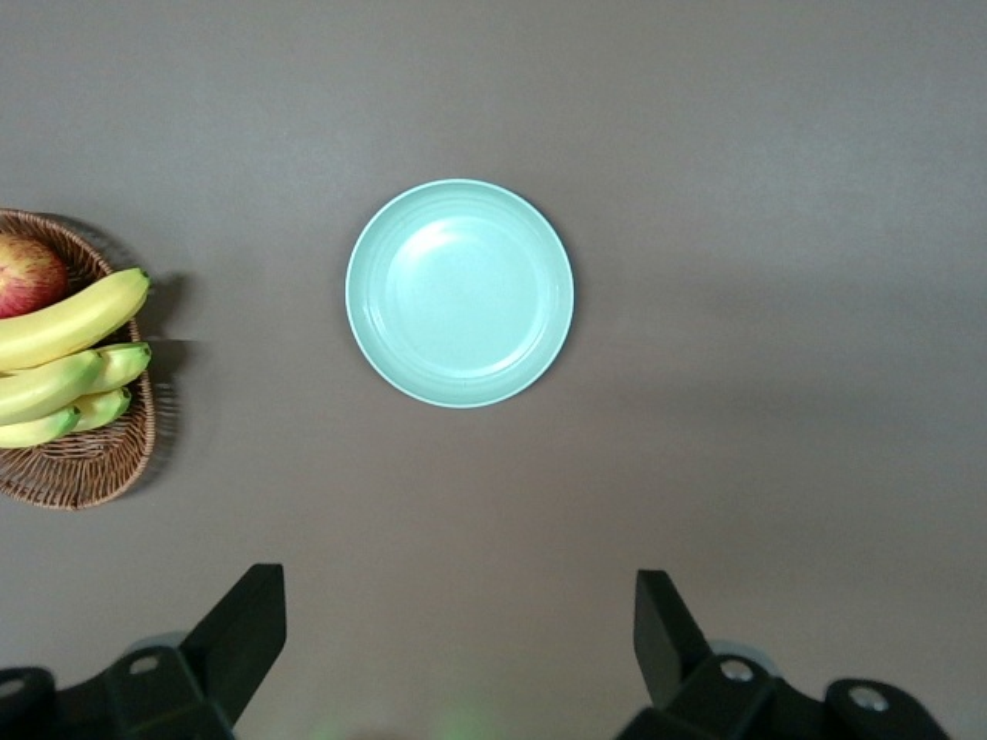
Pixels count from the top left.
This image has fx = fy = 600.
* **the pale mint-green plate - width:** 197 mm
* **range to the brown wicker basket:** 586 mm
